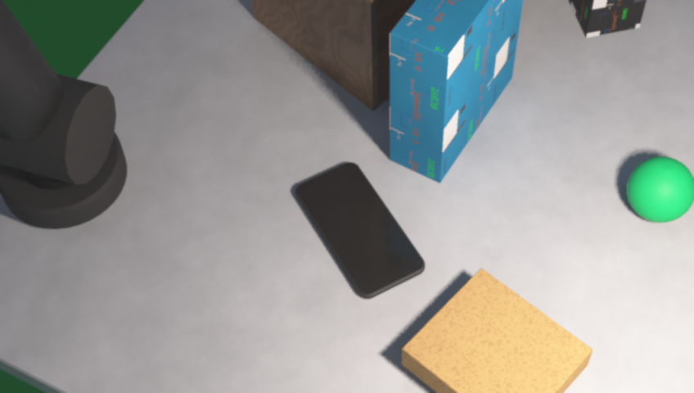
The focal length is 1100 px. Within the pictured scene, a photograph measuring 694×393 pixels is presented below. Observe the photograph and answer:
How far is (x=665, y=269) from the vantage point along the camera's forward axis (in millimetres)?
1091

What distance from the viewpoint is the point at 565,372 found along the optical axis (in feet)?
3.264

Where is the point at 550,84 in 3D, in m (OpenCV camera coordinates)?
(0.227, -0.125, 1.231)

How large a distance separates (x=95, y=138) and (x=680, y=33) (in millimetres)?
670

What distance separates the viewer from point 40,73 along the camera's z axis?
0.996 metres

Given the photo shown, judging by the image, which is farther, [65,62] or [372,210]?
[65,62]

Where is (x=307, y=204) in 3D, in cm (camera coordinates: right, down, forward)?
(-4.1, 0.8, 113.9)

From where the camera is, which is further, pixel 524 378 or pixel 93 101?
pixel 93 101

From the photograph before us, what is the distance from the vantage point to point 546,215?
113.2 cm

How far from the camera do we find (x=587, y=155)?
46.22 inches

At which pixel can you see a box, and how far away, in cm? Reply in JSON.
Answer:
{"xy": [494, 345], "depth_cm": 101.2}

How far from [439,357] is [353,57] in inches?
13.74

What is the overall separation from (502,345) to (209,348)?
27.9cm

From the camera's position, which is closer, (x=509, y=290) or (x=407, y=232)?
(x=509, y=290)

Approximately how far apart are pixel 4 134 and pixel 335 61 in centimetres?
36.6

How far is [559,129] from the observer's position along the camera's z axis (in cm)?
119.5

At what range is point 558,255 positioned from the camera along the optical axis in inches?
43.49

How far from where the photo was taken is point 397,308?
1076mm
